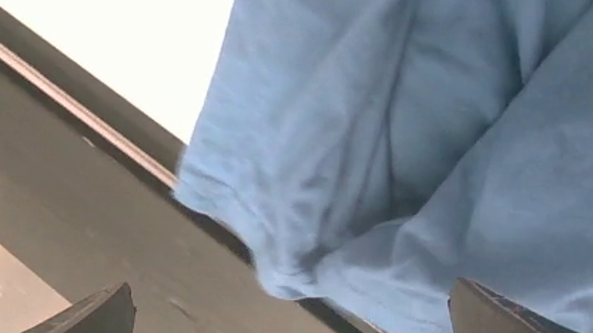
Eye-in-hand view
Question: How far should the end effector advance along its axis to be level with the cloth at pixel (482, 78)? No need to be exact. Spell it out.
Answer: Seven centimetres.

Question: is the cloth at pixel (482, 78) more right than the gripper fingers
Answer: Yes.

